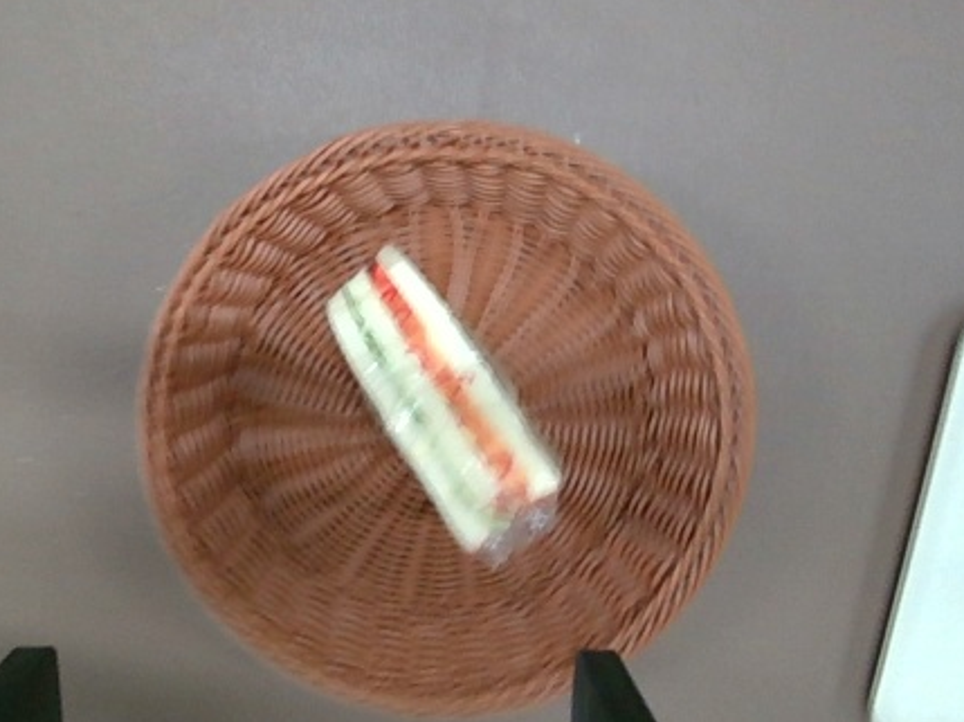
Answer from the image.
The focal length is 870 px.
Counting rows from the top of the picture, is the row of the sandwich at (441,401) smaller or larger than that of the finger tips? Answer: smaller
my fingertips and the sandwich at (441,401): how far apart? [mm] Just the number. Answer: 213
